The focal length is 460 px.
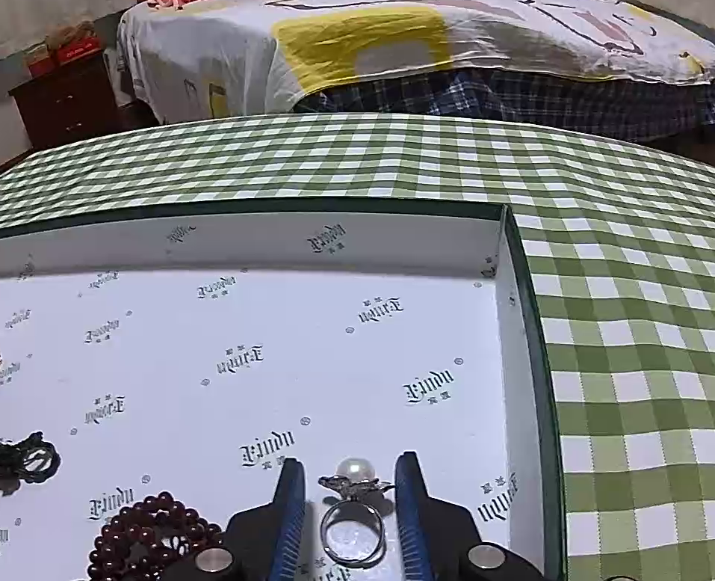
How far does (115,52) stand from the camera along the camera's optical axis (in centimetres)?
184.2

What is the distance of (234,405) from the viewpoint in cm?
15.5

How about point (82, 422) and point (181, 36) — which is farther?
point (181, 36)

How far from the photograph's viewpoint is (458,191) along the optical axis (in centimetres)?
27.6

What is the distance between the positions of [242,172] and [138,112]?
2.095 metres

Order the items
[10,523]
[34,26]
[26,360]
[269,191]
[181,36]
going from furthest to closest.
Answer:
[34,26] > [181,36] > [269,191] > [26,360] > [10,523]

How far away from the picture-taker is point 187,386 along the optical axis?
0.532 feet

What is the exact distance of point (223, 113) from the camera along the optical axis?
24.77 inches

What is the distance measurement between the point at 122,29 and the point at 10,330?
2116 millimetres

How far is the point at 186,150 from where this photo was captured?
395 mm

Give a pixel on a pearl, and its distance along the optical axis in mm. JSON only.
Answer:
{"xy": [351, 514], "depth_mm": 122}

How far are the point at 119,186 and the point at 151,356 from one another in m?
0.244

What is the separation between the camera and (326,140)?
36.9 cm

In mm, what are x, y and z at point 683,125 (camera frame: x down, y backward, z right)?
(-445, -875, 801)

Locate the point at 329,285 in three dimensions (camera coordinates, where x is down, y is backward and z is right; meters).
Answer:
(-0.002, -0.199, -0.012)

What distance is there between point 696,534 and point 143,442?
0.195 m

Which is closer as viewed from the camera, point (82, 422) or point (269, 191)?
point (82, 422)

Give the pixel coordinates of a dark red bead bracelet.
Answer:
(149, 537)

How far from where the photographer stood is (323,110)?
0.451 meters
